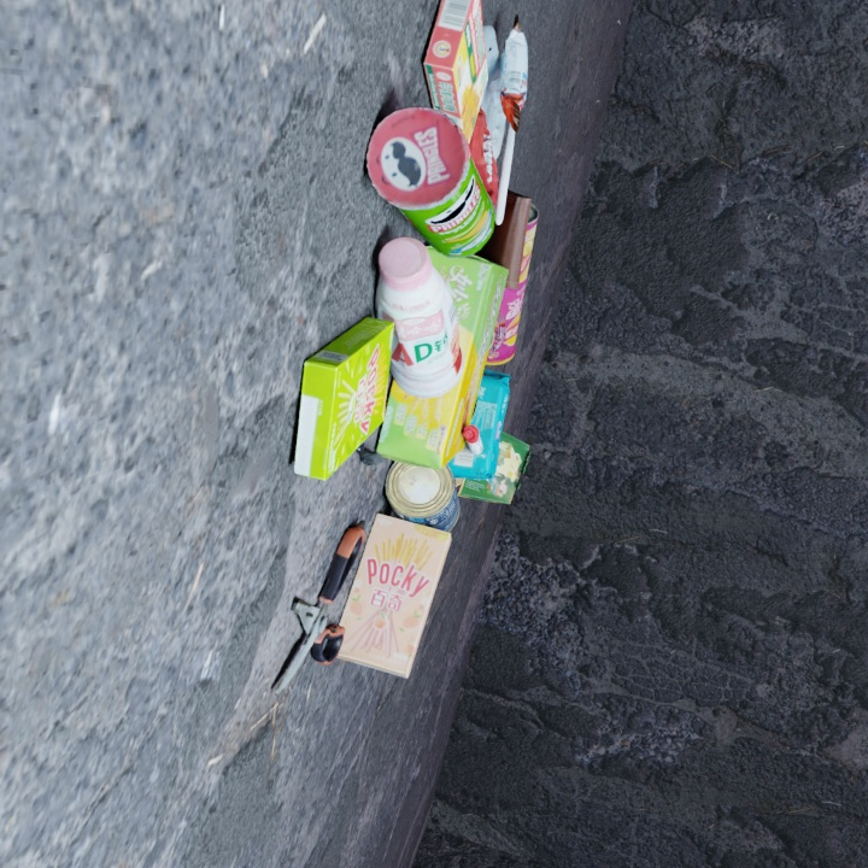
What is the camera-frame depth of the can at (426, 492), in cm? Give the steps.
Edge pixels: (385, 498), (459, 498)
True span parallel to the image plane ≈ 8.1 cm
Apparent span = 459 - 385 = 74 px
Focal length ≈ 1110 px
Depth = focal length × true span / apparent span = 1110 × 8.1 / 74 = 121.5 cm
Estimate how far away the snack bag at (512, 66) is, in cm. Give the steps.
Edge pixels: (518, 17), (514, 130)
True span parallel to the image plane ≈ 11.0 cm
Apparent span = √((518 - 514)² + (130 - 17)²) = 113 px
Depth = focal length × true span / apparent span = 1110 × 11.0 / 113 = 108.1 cm
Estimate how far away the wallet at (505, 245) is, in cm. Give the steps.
Edge pixels: (520, 195), (507, 287)
True span parallel to the image plane ≈ 10.3 cm
Apparent span = √((520 - 507)² + (287 - 195)²) = 93 px
Depth = focal length × true span / apparent span = 1110 × 10.3 / 93 = 122.9 cm
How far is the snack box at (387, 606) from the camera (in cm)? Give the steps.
Edge pixels: (414, 523), (368, 667)
True span parallel to the image plane ≈ 15.8 cm
Apparent span = √((414 - 368)² + (667 - 523)²) = 151 px
Depth = focal length × true span / apparent span = 1110 × 15.8 / 151 = 116.1 cm
